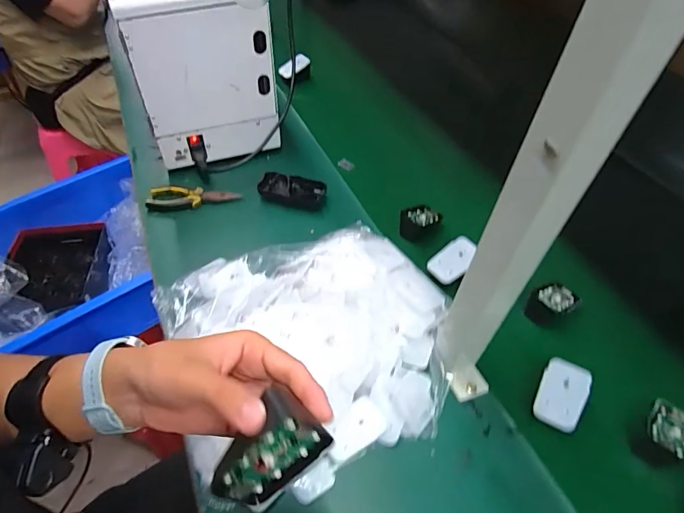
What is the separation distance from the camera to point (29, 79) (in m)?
1.21

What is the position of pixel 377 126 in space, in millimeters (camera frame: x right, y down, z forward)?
(81, -316, 1091)

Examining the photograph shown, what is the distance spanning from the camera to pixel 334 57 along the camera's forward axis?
1.11 metres

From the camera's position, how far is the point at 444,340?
0.48 meters

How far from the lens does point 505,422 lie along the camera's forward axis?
1.574ft

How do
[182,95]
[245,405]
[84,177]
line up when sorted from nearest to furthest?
[245,405]
[182,95]
[84,177]

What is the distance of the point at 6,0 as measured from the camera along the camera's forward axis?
1.09m

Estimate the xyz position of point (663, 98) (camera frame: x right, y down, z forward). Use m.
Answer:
(0.665, -0.326, 0.999)

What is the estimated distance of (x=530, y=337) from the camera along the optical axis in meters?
0.58

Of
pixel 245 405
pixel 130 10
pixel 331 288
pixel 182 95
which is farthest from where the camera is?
pixel 182 95

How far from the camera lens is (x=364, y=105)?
109.2 cm

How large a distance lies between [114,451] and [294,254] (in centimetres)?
80.7

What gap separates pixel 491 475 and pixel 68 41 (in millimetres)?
1433

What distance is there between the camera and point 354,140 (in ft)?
3.51

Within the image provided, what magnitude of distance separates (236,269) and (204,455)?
259mm

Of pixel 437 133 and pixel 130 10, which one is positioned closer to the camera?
pixel 130 10

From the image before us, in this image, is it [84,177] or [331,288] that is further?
[84,177]

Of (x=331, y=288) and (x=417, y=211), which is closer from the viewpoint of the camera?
(x=331, y=288)

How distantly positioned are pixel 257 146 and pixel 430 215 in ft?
1.12

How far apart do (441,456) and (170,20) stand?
25.98 inches

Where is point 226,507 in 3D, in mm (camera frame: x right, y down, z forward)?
(-115, 249, 393)

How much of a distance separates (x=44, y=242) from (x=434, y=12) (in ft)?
4.01

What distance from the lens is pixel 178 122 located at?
700mm
